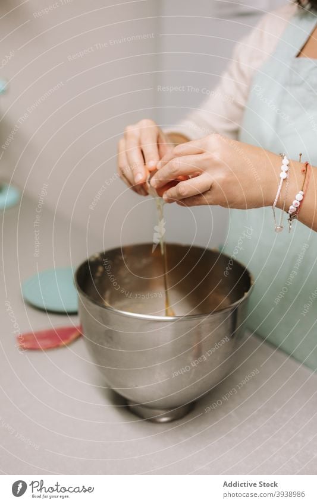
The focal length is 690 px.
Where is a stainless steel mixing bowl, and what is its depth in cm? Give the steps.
Pixel: (156, 338)
Opposite edges: (145, 245), (181, 416)
Span in the image = sqrt((181 - 145)^2 + (416 - 245)^2) = 175 px
Actual span: about 19.4 cm
Distance = focal length * actual span / span in the image = 690 * 19.4 / 175 = 76.5 cm
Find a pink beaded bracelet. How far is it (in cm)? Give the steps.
Pixel: (298, 197)
Opposite edges: (288, 231), (308, 163)
Span in the image = sqrt((308 - 288)^2 + (231 - 163)^2) = 71 px
Actual span: about 8.0 cm
Distance = focal length * actual span / span in the image = 690 * 8.0 / 71 = 77.7 cm
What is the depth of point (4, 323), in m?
0.99
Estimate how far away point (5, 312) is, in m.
1.02
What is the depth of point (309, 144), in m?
0.90
